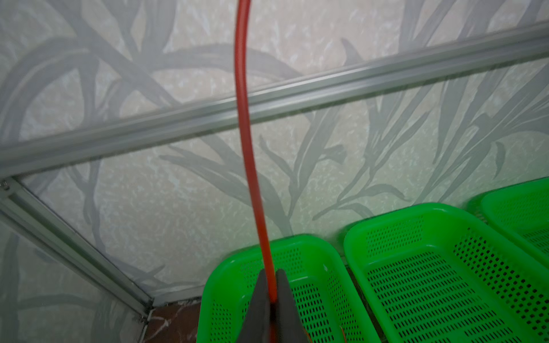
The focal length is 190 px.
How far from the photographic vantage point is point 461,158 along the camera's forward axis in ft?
1.205

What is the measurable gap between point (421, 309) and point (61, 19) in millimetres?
650

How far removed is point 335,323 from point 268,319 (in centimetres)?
38.6

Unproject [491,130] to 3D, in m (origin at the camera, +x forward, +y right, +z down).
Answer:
(0.340, 0.386, -0.067)

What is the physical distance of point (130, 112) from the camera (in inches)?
10.20

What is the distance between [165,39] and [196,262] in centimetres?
41.0

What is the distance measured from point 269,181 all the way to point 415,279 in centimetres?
35.8

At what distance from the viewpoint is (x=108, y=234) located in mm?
369

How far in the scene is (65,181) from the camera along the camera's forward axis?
300mm

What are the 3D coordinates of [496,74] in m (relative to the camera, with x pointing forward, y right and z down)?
(0.289, 0.335, -0.136)

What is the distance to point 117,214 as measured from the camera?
347mm

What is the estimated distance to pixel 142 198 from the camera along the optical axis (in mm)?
335

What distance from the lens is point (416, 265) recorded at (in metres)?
0.413

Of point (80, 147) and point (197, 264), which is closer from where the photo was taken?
point (80, 147)

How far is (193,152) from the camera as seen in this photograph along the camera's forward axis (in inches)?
11.85

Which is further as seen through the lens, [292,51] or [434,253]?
[434,253]

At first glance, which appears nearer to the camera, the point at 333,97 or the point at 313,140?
the point at 333,97

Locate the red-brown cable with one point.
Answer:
(248, 166)
